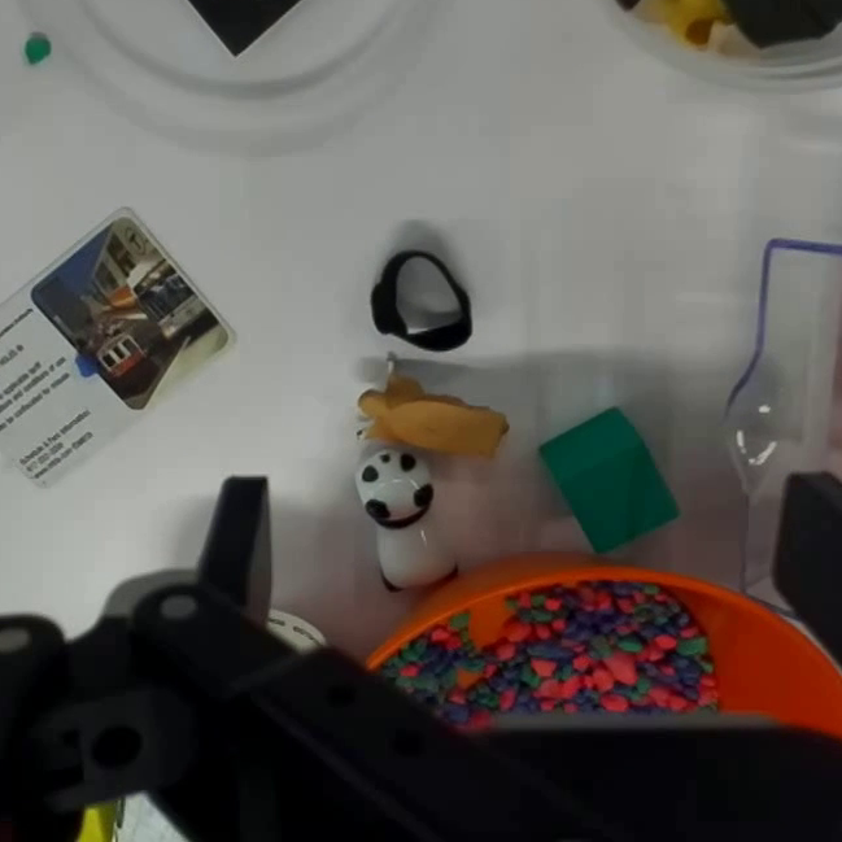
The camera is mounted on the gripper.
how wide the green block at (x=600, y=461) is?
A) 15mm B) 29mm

B

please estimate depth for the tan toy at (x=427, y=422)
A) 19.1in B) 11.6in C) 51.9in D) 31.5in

B

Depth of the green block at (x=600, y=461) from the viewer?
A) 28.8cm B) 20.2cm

A

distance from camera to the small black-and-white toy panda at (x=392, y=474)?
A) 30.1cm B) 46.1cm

A

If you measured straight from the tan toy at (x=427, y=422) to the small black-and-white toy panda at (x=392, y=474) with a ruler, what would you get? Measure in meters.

0.020m

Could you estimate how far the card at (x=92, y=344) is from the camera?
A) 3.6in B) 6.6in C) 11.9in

C

